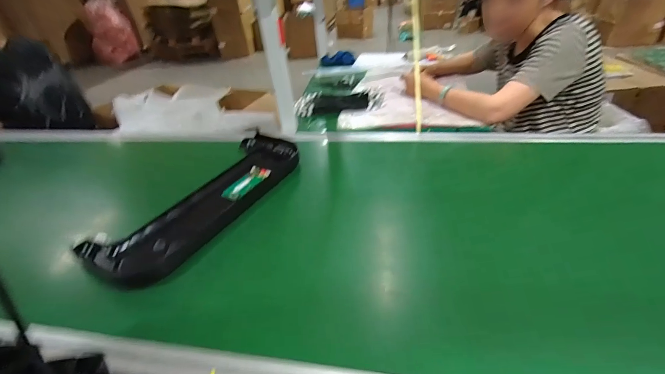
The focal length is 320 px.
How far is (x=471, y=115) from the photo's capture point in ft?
2.926

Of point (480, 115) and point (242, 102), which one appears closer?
point (480, 115)

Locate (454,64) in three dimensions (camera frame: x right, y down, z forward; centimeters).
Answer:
(47.0, -47.0, 122.3)

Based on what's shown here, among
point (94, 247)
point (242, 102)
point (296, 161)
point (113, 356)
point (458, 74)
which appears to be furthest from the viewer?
point (242, 102)

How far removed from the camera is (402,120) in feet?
3.015

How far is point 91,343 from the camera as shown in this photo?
15.90 inches

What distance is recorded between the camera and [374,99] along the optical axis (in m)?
1.027

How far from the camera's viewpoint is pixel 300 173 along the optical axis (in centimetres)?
79.0

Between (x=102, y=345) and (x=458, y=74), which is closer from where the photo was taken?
(x=102, y=345)

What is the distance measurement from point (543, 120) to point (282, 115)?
2.535 ft

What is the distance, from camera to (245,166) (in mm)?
813

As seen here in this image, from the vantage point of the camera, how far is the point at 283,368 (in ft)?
1.439

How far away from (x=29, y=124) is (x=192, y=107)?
0.650 meters

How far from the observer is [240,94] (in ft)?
8.116

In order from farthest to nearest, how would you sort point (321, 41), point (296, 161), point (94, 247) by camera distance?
point (321, 41) > point (296, 161) > point (94, 247)

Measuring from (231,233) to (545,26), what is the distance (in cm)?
99.2

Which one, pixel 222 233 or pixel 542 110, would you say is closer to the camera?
pixel 222 233

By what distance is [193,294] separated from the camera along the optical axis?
1.782 feet

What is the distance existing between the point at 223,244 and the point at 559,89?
3.130ft

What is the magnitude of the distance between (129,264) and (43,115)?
1324 millimetres

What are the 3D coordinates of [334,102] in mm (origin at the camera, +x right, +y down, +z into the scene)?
(6, -278, 1051)

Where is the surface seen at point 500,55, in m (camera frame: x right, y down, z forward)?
(0.589, -0.461, 1.115)

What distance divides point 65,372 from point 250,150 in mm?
646
